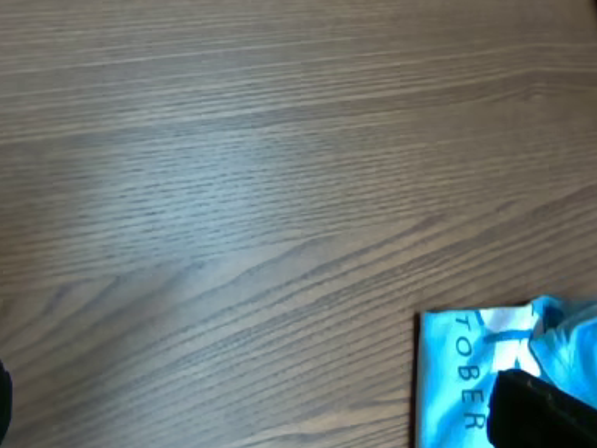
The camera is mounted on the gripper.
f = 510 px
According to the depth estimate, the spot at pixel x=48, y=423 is 11.3 in from the camera.
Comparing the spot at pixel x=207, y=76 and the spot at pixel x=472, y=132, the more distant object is the spot at pixel x=472, y=132.
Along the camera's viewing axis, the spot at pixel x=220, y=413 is 12.8 in out.
